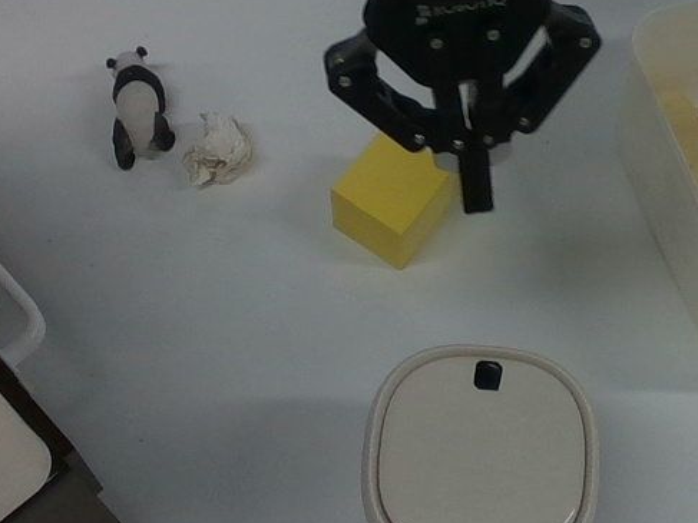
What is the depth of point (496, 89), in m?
0.576
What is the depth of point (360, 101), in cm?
57.6
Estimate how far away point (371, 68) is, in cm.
57.6
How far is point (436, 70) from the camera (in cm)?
56.6
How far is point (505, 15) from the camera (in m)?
0.560
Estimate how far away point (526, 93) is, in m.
0.608
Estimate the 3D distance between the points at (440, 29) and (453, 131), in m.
0.053
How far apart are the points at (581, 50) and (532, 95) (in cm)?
3.1
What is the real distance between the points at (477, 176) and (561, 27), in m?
0.083
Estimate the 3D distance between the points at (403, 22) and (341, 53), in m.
0.035
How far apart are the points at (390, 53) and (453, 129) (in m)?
0.050
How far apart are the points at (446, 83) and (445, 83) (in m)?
0.001
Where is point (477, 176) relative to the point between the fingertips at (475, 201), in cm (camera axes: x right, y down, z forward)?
0.1, -1.1, -2.2
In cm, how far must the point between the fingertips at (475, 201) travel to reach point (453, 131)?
5.3
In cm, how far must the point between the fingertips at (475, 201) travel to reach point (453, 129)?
5.4
